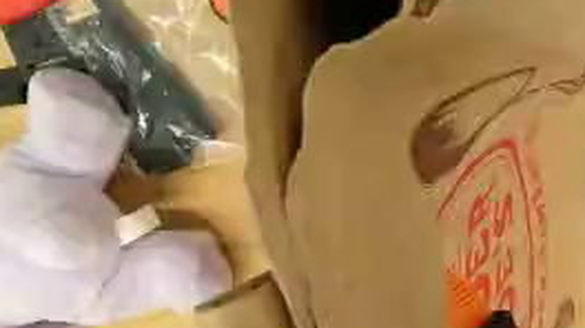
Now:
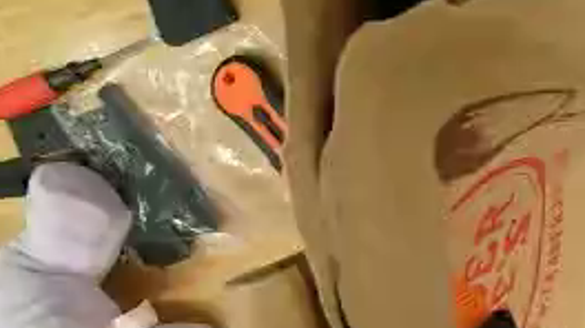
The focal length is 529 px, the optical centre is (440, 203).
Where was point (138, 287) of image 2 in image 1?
[139, 192]
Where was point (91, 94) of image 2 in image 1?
out of view
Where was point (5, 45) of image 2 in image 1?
out of view
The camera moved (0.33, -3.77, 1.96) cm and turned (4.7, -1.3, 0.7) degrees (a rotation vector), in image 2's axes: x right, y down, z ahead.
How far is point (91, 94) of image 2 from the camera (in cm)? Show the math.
Match in image 1: out of view, so can't triangulate
Depth ≈ 43.2 cm
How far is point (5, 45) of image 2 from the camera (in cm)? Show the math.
Match in image 1: out of view, so can't triangulate
Depth ≈ 44.5 cm
